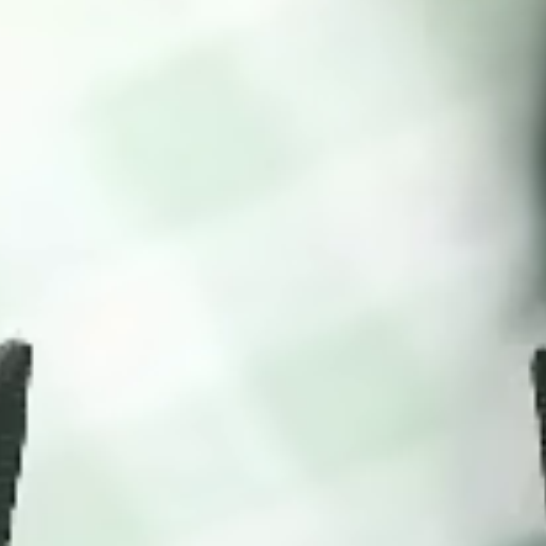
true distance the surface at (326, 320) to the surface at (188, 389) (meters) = 0.036
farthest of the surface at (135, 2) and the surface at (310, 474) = surface at (310, 474)
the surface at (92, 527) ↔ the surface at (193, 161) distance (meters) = 0.094
